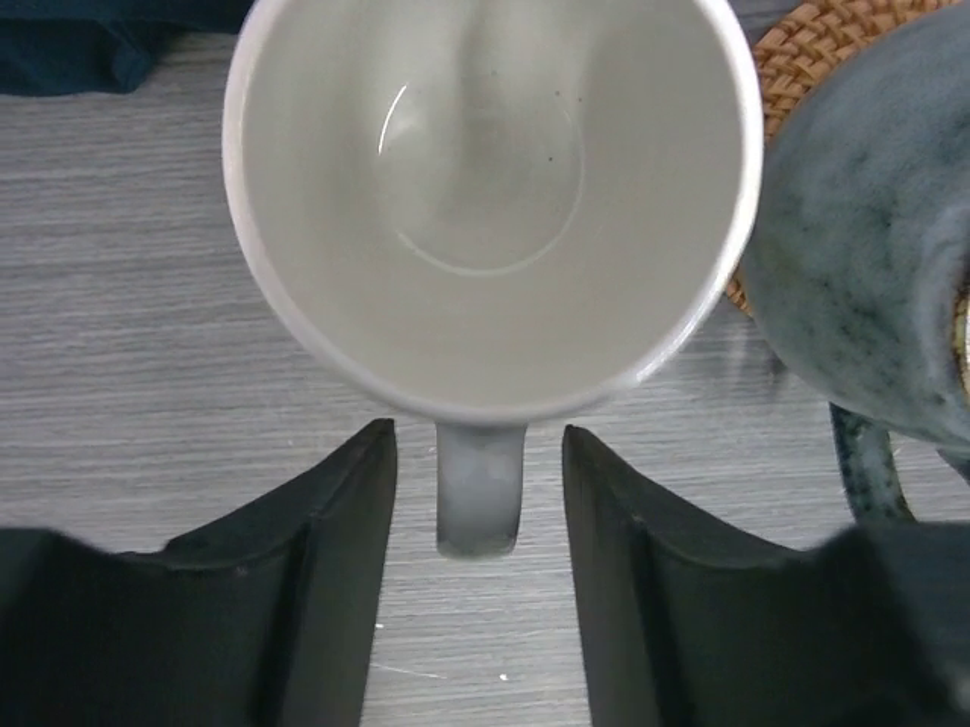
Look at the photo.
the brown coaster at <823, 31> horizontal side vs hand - right
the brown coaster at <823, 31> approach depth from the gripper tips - 3.6 inches
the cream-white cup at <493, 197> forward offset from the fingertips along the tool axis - 2.4 inches
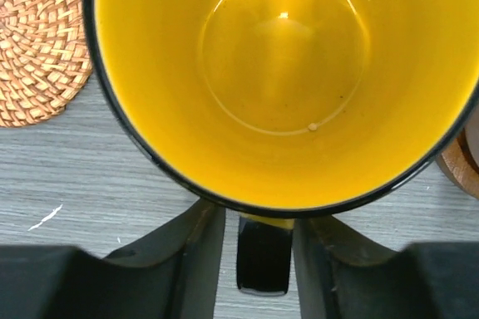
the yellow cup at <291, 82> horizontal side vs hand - right
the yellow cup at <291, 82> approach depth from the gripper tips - 1.6 inches
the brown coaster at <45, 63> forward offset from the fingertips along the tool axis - 2.1 inches
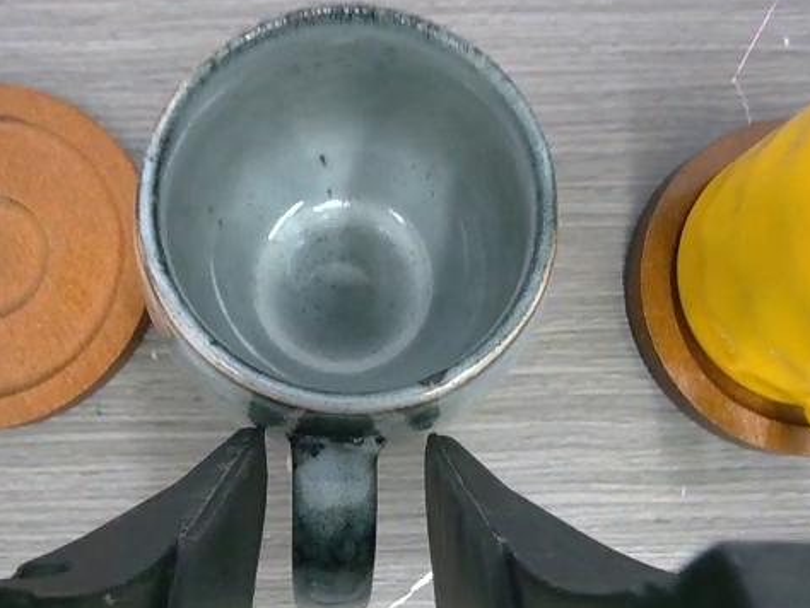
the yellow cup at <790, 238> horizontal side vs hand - right
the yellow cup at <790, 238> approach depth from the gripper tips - 1.5 inches
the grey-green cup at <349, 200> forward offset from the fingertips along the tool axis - 2.1 inches
